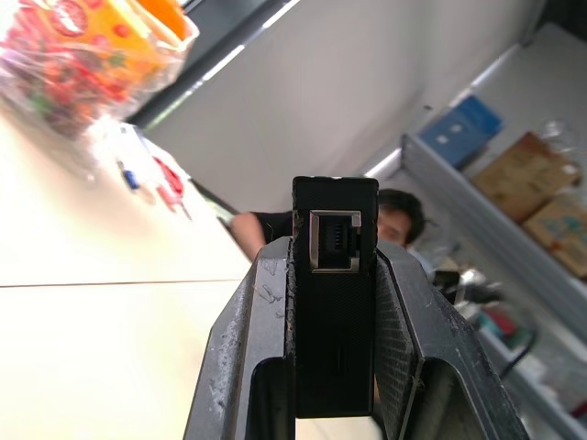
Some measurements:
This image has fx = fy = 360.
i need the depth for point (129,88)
39.0 centimetres

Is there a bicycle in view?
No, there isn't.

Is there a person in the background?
Yes, there is.

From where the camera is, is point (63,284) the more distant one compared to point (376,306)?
Yes

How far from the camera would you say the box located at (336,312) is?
8.6 centimetres

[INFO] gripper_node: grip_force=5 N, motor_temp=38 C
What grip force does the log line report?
The log line reports a grip force of 5 N.

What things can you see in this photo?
I can see a black part with a socket between two dark gripper fingers, a light tabletop, a clear plastic bag with orange and red contents, a person, and shelves with boxes.

